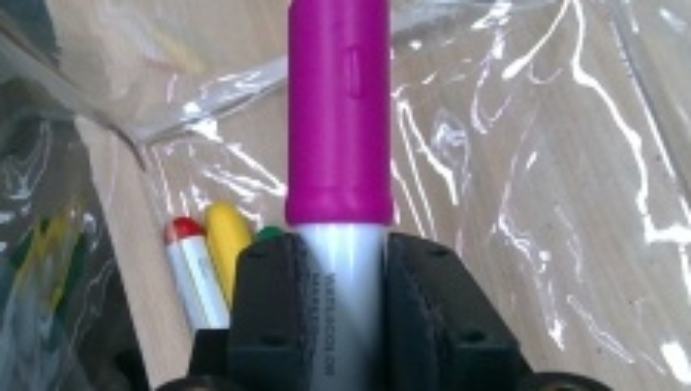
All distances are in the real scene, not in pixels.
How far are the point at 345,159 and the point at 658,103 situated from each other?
0.199m

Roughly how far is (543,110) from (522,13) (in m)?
0.040

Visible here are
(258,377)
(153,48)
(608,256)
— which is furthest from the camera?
(153,48)

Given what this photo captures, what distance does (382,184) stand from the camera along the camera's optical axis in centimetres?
11.7

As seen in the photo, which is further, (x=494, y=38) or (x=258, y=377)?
(x=494, y=38)

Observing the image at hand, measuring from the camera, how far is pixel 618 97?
271mm

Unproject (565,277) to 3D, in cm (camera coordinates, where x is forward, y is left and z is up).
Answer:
(25.8, -8.1, -3.1)

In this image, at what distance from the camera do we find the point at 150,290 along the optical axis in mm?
257

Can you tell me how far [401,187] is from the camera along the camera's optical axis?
26.6 centimetres

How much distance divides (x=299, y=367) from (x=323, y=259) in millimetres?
34

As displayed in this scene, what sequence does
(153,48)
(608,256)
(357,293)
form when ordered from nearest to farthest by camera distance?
(357,293), (608,256), (153,48)

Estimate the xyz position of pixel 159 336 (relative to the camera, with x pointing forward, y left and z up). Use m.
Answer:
(0.253, 0.072, -0.055)

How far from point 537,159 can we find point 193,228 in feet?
0.439

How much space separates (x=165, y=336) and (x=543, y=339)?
14.2cm

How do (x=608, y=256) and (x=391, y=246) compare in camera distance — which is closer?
(x=391, y=246)

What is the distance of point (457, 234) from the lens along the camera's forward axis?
26.2 cm

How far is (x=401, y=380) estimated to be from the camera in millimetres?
93

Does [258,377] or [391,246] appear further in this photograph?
[391,246]

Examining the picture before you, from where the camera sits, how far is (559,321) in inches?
10.01

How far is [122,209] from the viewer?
264 mm

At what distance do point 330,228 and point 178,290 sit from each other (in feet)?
0.526

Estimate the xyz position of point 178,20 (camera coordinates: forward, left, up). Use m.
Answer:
(0.281, 0.070, 0.073)

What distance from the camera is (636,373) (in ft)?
0.820
